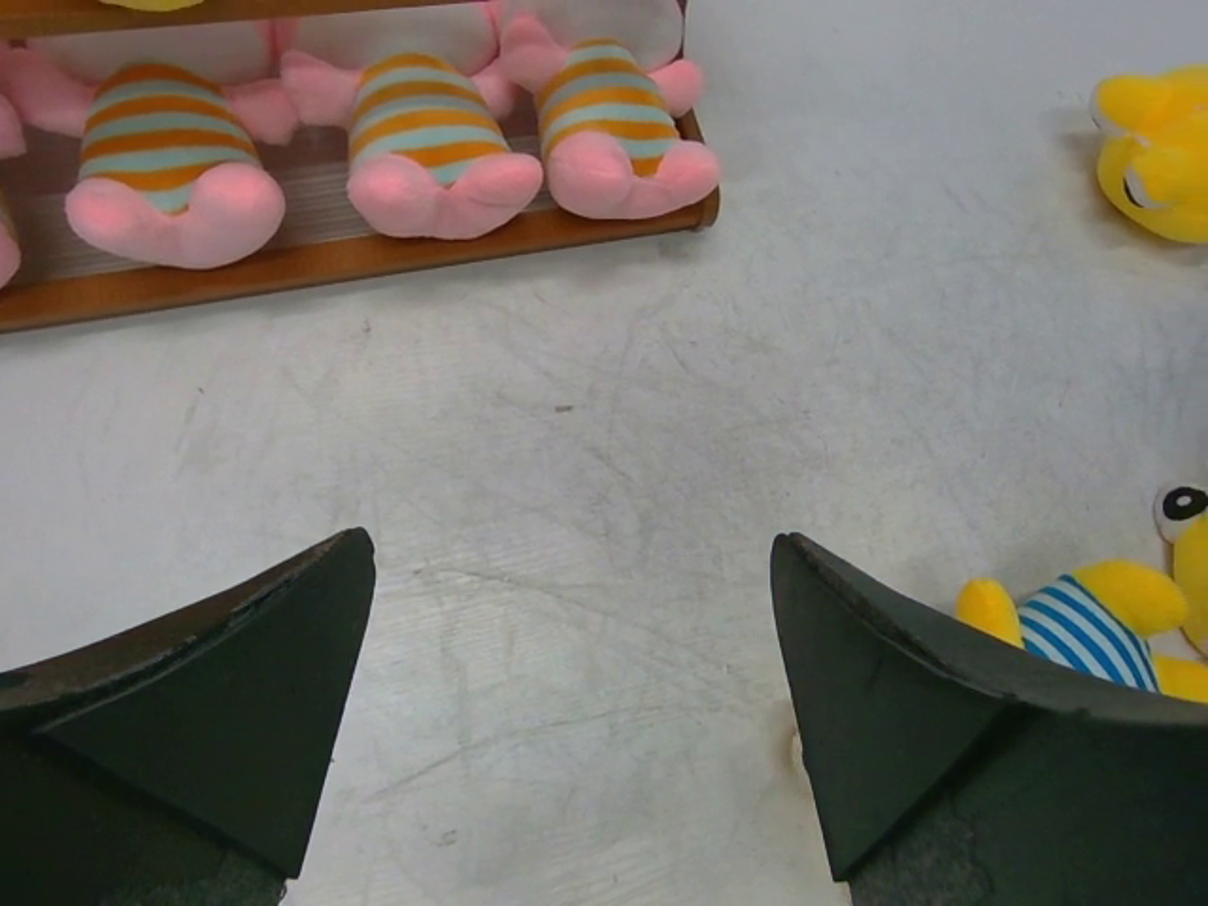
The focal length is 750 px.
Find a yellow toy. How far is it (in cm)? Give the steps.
Position in the image: (1152, 117)
Opposite edges: (1149, 78), (1149, 229)
Span in pixels = 229 - 78 = 151 px
Actual span: about 9.6 cm
Depth = focal length * actual span / span in pixels = 750 * 9.6 / 151 = 47.7 cm
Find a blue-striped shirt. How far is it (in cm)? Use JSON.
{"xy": [1071, 631], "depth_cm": 35.4}
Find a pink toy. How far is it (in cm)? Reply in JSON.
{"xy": [170, 104], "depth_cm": 35.5}
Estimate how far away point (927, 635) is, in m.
0.09
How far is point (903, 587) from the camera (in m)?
0.42
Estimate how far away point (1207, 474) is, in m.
0.47
